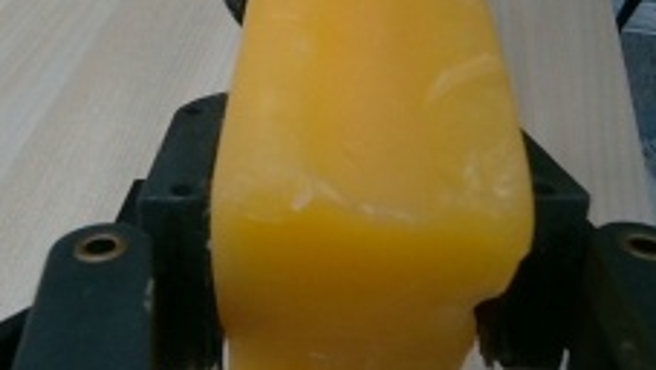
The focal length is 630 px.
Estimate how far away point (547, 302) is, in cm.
7.5
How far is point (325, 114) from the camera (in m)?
0.07
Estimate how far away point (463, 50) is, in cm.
7.2
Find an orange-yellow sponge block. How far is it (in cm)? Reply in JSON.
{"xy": [374, 209], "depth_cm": 6.0}
